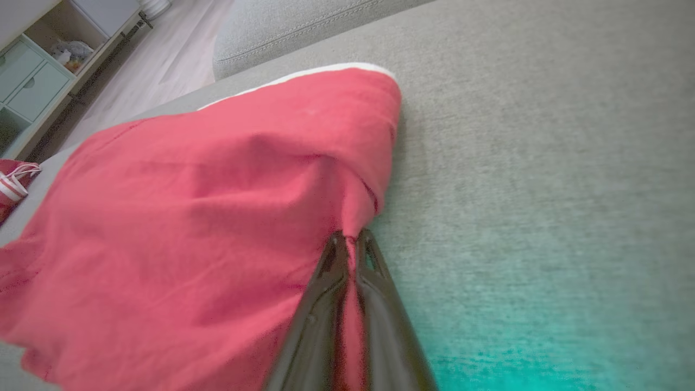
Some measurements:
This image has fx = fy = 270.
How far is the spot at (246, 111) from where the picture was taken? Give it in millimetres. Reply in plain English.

Estimated at 117 millimeters.

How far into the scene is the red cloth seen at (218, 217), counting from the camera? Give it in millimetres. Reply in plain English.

It's about 90 millimeters away.

